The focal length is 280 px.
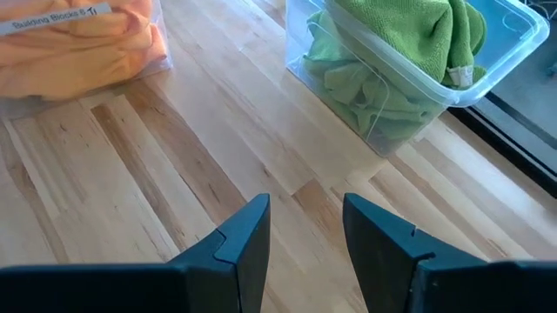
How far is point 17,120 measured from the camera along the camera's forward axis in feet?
1.140

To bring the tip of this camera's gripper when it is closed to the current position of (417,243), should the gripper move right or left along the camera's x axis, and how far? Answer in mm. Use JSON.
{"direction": "right", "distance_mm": 21}

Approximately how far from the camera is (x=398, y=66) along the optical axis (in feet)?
0.821

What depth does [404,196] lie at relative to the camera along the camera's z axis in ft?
1.148

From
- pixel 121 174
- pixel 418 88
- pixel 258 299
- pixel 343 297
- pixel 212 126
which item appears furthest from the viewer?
pixel 212 126

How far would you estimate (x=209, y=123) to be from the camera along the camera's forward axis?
373 mm

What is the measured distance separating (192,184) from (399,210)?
0.249 meters

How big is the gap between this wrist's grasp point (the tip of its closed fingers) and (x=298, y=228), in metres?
0.219

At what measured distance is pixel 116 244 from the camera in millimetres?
292

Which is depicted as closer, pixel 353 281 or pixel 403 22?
pixel 403 22

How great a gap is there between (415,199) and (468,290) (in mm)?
335

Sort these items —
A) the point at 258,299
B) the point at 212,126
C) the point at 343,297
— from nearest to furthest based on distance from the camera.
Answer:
the point at 258,299, the point at 343,297, the point at 212,126

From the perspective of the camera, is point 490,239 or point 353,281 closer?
point 353,281

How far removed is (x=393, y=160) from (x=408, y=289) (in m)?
0.334

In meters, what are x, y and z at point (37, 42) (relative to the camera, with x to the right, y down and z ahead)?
(-0.260, -0.122, 0.295)

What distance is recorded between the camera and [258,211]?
0.286 feet

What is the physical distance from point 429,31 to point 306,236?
248 mm

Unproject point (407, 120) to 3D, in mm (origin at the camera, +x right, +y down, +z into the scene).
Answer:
(141, -43, 322)

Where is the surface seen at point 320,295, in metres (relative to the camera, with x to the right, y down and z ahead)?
(0.037, 0.142, 0.290)

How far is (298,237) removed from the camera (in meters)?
0.315

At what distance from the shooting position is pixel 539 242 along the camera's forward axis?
0.339 metres

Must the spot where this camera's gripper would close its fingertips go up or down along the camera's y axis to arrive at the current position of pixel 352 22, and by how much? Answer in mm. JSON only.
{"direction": "up", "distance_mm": 146}

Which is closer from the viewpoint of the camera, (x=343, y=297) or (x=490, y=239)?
(x=343, y=297)

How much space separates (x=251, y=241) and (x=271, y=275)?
24.7cm

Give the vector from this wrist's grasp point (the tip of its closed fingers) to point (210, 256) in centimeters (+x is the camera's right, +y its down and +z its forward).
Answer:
(-2.6, 0.3, -4.9)

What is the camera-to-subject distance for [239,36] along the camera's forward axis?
45.4cm

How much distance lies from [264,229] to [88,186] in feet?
1.044
